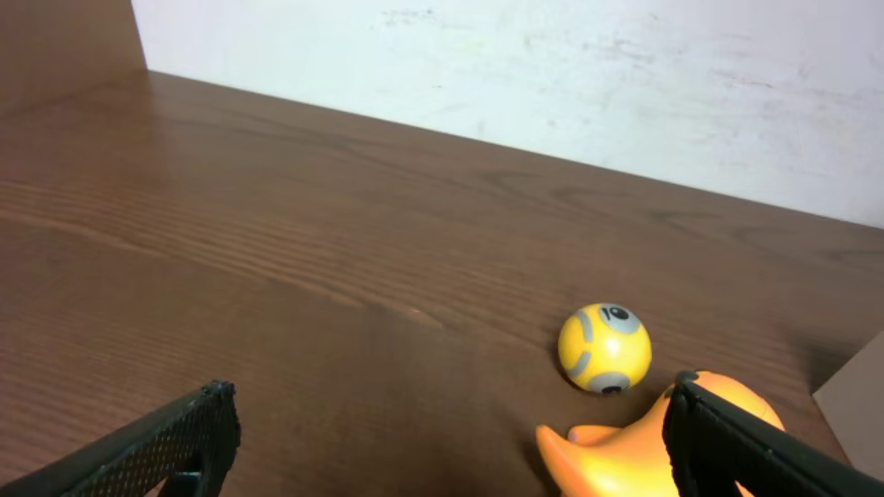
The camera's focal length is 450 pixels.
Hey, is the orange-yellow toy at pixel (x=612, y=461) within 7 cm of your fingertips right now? Nope.
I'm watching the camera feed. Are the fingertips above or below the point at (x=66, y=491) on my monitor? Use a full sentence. In the image, the fingertips are above the point at (x=66, y=491).
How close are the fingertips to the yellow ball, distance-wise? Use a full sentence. The distance separating the yellow ball from the fingertips is 20.4 cm.
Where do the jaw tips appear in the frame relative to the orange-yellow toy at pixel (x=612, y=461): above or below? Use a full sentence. In the frame, the jaw tips are above the orange-yellow toy at pixel (x=612, y=461).
